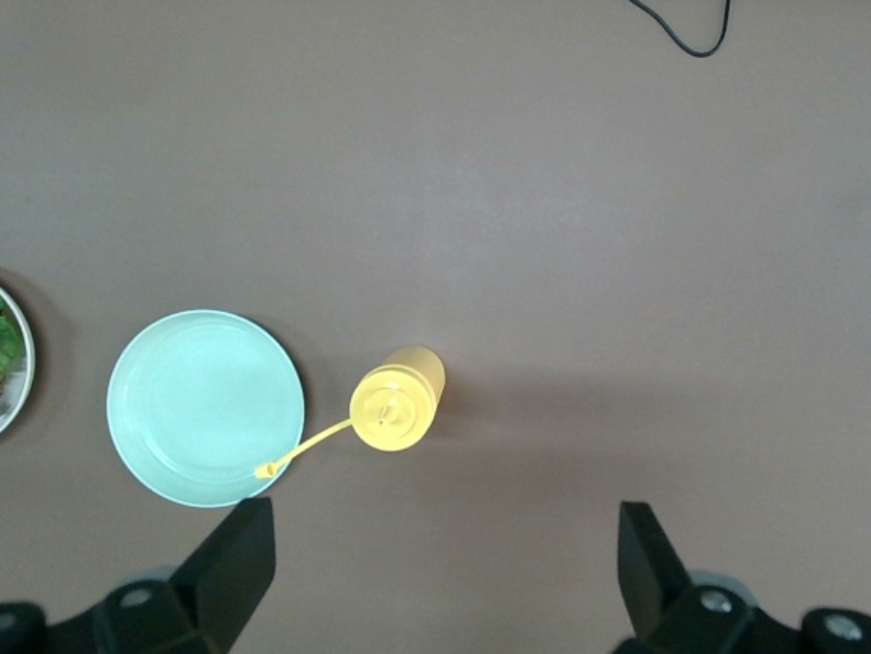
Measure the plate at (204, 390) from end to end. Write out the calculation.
Actual span ≈ 19.7 cm
Edges: (205, 311), (205, 507)
Apparent span = 507 - 311 = 196 px
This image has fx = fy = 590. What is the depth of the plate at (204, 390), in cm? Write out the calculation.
Depth = focal length × actual span / apparent span = 590 × 19.7 / 196 = 59.3 cm
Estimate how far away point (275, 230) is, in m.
0.599
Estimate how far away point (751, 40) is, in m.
0.586
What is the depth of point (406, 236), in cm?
59.8
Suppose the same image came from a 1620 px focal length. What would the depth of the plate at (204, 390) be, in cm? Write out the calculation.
Depth = focal length × actual span / apparent span = 1620 × 19.7 / 196 = 162.8 cm
